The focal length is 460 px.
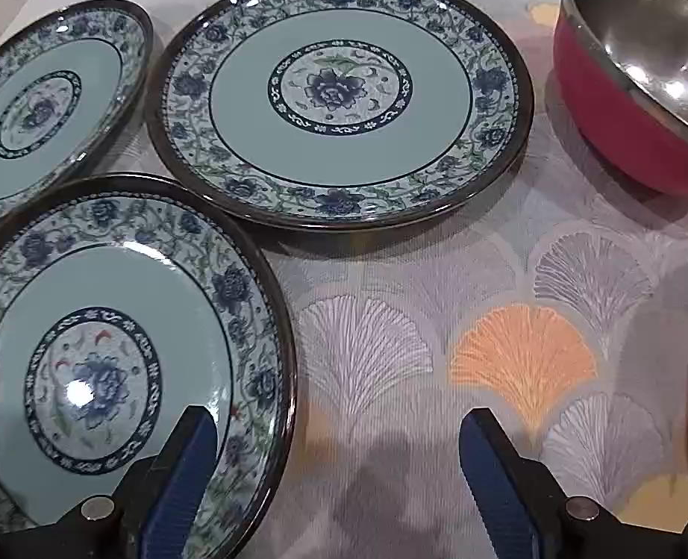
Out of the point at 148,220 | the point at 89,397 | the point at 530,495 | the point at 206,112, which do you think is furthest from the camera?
the point at 206,112

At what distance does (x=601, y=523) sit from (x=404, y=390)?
9.1 cm

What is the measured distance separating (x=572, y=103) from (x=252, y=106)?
143mm

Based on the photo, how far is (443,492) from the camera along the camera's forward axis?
140 mm

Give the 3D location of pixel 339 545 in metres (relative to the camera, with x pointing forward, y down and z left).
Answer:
(0.135, 0.088, 0.001)

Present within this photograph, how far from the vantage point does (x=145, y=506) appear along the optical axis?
0.07m

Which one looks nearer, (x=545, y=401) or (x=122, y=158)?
(x=545, y=401)

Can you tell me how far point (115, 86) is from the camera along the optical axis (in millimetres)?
216

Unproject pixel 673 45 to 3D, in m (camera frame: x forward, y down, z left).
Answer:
(0.164, -0.119, -0.166)

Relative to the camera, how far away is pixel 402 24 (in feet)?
0.72

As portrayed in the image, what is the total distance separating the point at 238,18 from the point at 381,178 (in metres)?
0.13

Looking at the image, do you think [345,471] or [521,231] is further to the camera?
[521,231]

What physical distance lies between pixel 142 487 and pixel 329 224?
0.359 ft

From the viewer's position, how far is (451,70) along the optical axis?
20.5 centimetres

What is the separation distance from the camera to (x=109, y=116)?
20.5 centimetres

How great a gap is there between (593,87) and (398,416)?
14.3cm

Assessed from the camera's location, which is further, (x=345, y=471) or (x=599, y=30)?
(x=599, y=30)

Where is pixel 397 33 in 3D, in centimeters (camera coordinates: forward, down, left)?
(21.6, -12.9, -2.9)

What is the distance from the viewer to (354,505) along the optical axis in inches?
5.52

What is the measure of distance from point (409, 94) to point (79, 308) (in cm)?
17.4

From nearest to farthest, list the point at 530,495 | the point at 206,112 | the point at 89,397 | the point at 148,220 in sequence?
the point at 530,495 → the point at 89,397 → the point at 148,220 → the point at 206,112

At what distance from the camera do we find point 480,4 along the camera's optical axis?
0.740 ft

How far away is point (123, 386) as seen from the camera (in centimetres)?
15.7
